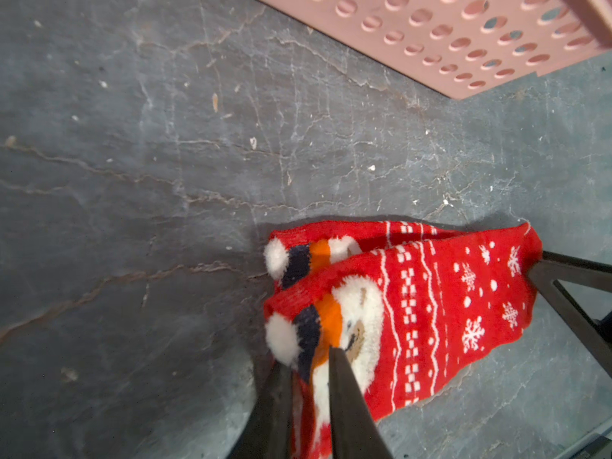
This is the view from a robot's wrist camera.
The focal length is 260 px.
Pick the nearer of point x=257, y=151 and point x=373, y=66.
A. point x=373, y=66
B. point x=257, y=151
B

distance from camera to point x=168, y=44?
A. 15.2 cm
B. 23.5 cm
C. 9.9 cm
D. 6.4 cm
C

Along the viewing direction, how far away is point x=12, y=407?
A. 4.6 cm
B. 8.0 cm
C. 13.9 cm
B

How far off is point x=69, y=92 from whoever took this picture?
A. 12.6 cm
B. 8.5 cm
B

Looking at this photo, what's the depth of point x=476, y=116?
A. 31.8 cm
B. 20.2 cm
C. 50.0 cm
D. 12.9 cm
B

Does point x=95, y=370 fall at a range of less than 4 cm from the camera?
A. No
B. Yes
A

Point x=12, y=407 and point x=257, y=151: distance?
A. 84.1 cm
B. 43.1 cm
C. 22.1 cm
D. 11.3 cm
D

